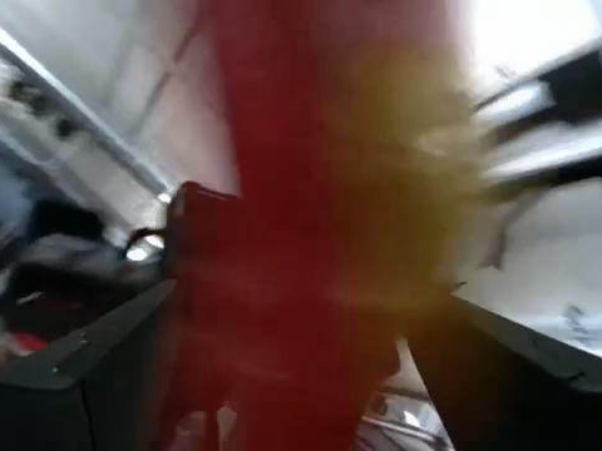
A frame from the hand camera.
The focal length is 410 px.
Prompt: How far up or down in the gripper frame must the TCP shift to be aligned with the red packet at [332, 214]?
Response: up by 2.4 centimetres

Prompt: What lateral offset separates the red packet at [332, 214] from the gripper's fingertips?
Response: right by 0.8 centimetres

